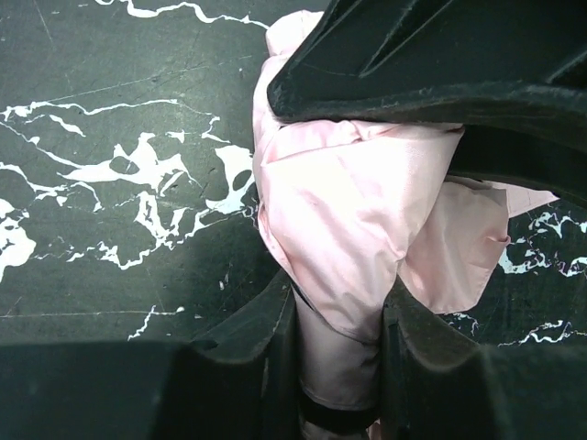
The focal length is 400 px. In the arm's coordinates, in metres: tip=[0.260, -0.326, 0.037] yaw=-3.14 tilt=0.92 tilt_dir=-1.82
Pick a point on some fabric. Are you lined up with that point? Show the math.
Fabric: at (369, 220)
Going straight down, the gripper lands at: (324, 264)
Offset right in the image: about -0.008 m (measured parallel to the ground, though from here the point appears right of the landing spot)
Offset up in the image: about 0.018 m
Image right, in the arm's axes = (cos(yaw), sin(yaw)) = (cos(-3.14), sin(-3.14)) = (-1.000, -0.002)
Image up, in the arm's axes = (-sin(yaw), cos(yaw)) = (0.002, -1.000)
Move = offset right * image right + offset up * image up = -0.008 * (-1.000, -0.002) + 0.018 * (0.002, -1.000) = (0.008, -0.018) m
Target = tip + move = (0.260, -0.326) + (0.008, -0.018) = (0.268, -0.344) m
Length of the move = sqrt(0.008^2 + (-0.018)^2) = 0.01970 m
Lined up (within 0.02 m)? 0.01970 < 0.02, so yes
